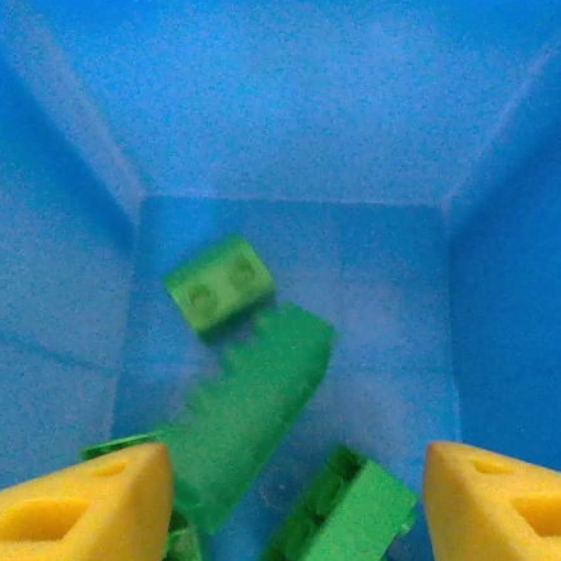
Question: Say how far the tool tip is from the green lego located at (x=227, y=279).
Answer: 9.2 cm

